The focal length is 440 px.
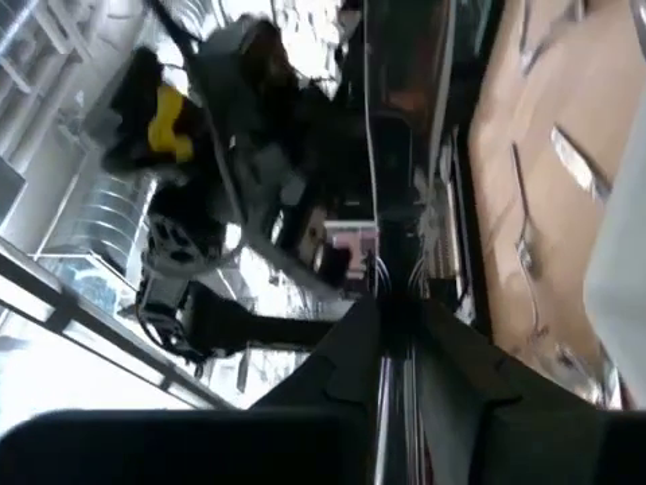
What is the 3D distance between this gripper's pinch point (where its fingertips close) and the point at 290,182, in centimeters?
14.7

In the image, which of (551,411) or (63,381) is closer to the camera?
(551,411)

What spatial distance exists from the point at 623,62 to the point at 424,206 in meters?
0.292

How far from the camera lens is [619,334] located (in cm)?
21.1

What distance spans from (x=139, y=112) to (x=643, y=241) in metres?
0.276

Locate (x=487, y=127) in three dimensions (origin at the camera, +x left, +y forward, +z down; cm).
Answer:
(-24.9, 64.4, -17.4)

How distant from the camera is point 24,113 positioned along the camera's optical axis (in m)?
2.072

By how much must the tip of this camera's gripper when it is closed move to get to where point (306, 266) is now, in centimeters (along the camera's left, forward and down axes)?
(2.7, 12.2, -0.6)

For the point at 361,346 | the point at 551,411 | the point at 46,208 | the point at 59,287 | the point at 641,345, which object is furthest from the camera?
the point at 46,208

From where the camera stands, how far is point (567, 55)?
0.372 metres

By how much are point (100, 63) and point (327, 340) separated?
112.68 inches

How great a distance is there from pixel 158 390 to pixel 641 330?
3198 millimetres

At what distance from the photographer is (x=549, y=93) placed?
0.410 metres

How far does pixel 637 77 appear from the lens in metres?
0.269

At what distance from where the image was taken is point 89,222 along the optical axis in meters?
2.437

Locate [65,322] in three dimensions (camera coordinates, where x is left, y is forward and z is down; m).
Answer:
(1.173, 2.091, 0.367)

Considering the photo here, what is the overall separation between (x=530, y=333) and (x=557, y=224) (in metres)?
0.138

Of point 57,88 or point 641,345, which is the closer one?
point 641,345

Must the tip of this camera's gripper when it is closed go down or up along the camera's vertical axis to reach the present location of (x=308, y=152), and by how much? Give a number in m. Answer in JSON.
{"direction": "up", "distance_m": 0.066}

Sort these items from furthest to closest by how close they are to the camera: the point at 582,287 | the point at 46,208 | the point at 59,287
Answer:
the point at 46,208 > the point at 59,287 > the point at 582,287

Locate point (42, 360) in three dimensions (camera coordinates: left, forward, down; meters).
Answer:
(1.323, 2.171, 0.558)

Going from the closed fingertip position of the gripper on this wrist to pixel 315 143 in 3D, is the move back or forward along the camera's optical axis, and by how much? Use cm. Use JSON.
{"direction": "forward", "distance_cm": 13.0}

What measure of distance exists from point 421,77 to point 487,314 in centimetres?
59.9

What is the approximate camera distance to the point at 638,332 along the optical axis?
0.682 ft

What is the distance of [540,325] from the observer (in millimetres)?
440

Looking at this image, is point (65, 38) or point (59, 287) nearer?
point (59, 287)

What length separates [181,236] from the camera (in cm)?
31.2
